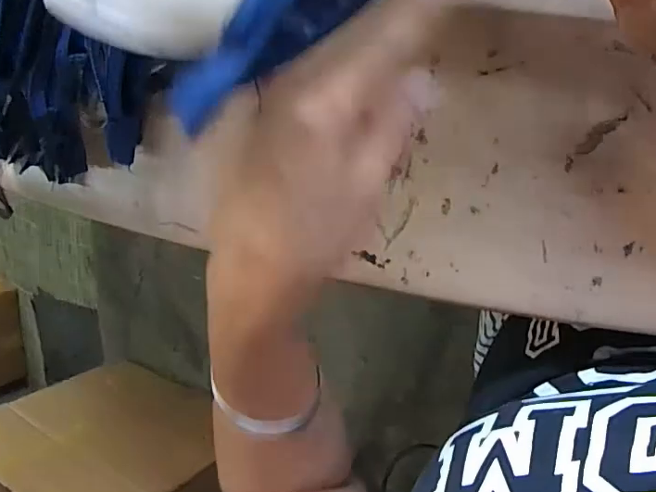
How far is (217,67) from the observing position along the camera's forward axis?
16.9 centimetres

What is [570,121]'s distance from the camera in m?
0.245

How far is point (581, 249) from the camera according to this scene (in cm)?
25.5

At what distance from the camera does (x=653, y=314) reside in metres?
0.241

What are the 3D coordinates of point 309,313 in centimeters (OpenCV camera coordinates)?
(-0.8, 2.6, 22.4)

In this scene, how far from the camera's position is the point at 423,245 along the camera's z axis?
294mm

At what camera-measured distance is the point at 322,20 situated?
231 millimetres

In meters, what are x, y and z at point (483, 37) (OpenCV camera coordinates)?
(0.073, -0.102, 0.258)

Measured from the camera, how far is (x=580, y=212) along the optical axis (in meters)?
0.251

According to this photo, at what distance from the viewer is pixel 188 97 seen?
174 mm

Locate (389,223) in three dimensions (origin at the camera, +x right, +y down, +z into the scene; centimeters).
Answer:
(3.3, -1.2, 30.1)

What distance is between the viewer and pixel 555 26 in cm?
24.1
